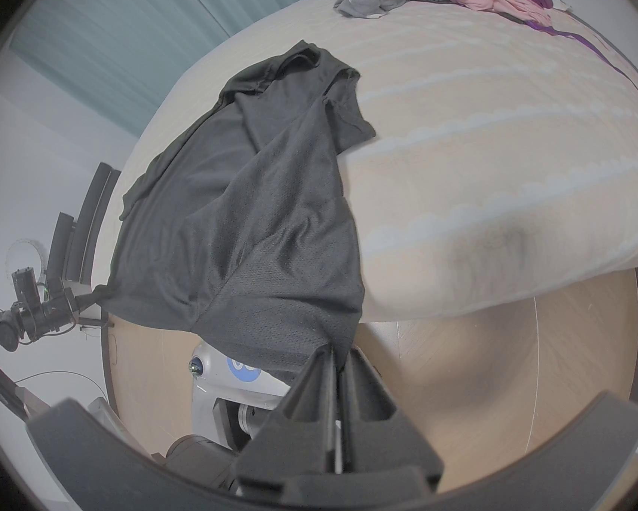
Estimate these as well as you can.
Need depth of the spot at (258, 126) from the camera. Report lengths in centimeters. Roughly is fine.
19
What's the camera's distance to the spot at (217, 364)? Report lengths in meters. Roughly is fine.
0.36
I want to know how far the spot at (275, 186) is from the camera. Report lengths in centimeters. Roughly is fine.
14
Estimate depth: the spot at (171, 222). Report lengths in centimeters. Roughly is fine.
21
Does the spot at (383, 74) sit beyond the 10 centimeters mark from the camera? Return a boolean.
true
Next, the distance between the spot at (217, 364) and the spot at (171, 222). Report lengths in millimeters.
307
